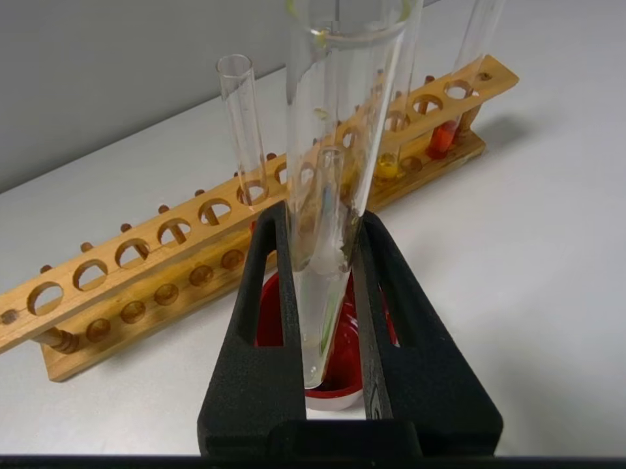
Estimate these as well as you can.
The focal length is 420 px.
Tell me how far into the scene the point at (164, 312) sits, measured from the camera.
Options: 0.163 metres | 0.082 metres | 0.041 metres | 0.323 metres

0.323 metres

Where along the depth axis is the point at (104, 230), counting from the camera?
Options: 0.192 metres | 0.750 metres | 0.097 metres | 0.379 metres

0.379 metres

Estimate depth: the point at (7, 213).
Options: 0.393 metres | 0.262 metres | 0.589 metres

0.393 metres

